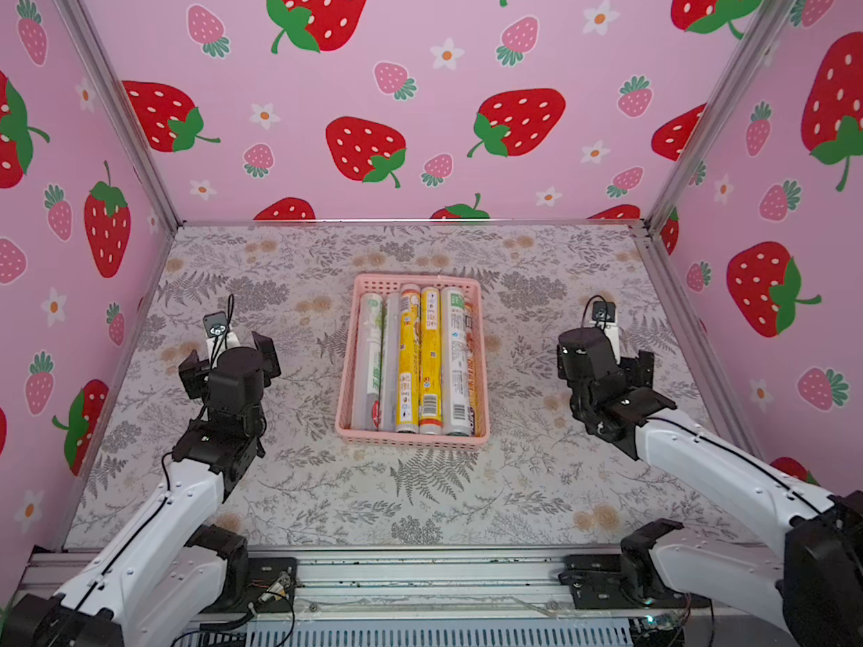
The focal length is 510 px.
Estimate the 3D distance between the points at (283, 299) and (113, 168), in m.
0.424
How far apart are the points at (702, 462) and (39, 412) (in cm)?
92.0
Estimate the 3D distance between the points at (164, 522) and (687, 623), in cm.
72.9
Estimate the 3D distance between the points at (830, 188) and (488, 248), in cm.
61.3
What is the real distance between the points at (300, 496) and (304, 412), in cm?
14.8
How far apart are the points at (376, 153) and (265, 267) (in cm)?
35.9
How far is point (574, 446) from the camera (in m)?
0.893
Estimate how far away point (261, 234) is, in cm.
121.8
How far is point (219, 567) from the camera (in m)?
0.626
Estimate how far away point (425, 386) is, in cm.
88.7
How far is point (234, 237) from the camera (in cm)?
120.8
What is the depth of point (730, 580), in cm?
53.0
